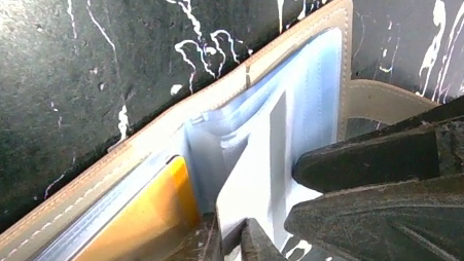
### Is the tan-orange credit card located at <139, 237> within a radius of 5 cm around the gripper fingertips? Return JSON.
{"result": true}

